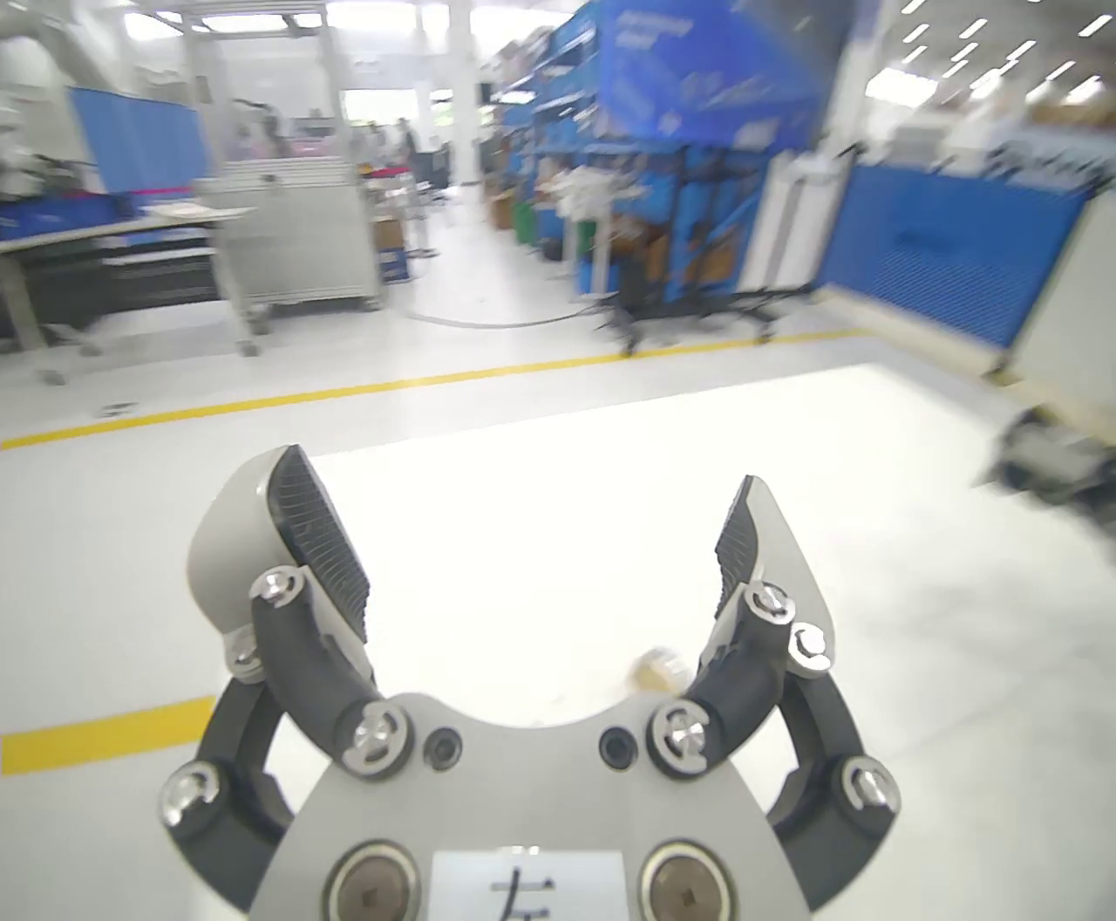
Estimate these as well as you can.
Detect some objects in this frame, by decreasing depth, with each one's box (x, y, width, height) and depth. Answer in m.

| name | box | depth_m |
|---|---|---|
| cardboard box | [491, 191, 23, 39] | 5.688 |
| green bin | [513, 202, 23, 44] | 4.939 |
| green bin | [577, 221, 19, 37] | 3.547 |
| cardboard box | [373, 217, 33, 35] | 3.438 |
| blue partition panel | [71, 89, 137, 104] | 3.381 |
| blue partition panel | [819, 166, 267, 181] | 2.176 |
| large blue display screen | [598, 0, 256, 153] | 2.070 |
| white workbench | [315, 366, 801, 555] | 0.376 |
| beige tape roll | [629, 647, 63, 48] | 0.290 |
| grey black machine | [159, 446, 742, 475] | 0.242 |

